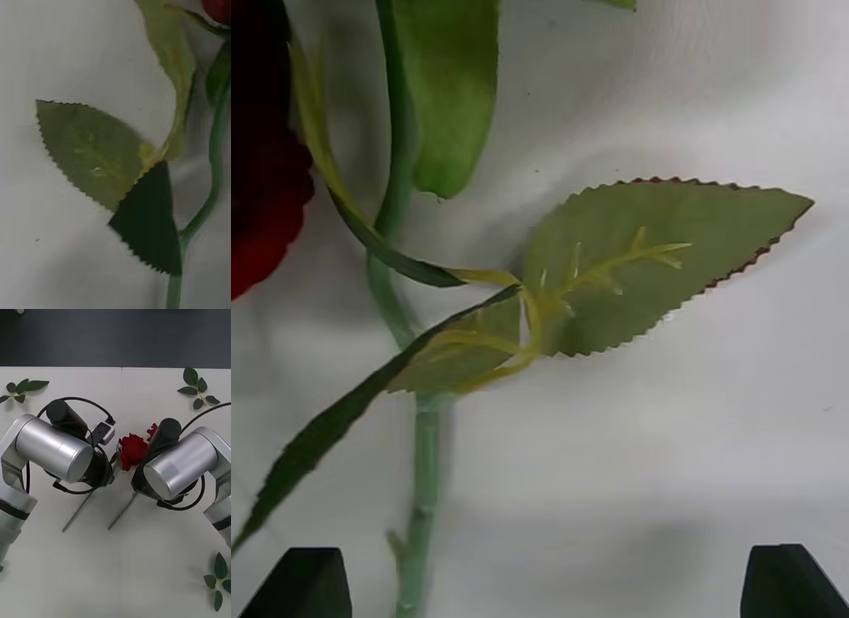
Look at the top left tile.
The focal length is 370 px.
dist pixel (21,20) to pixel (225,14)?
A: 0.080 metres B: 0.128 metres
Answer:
A: 0.080 metres
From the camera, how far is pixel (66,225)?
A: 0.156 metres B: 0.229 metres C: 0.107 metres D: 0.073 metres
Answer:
A: 0.156 metres
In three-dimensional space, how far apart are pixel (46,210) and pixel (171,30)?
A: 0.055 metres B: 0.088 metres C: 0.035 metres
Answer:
B: 0.088 metres
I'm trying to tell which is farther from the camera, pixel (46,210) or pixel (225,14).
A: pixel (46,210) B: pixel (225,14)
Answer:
A: pixel (46,210)
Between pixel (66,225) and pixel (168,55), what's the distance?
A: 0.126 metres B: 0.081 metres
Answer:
B: 0.081 metres
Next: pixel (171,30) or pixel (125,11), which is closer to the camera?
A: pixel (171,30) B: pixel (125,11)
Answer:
A: pixel (171,30)
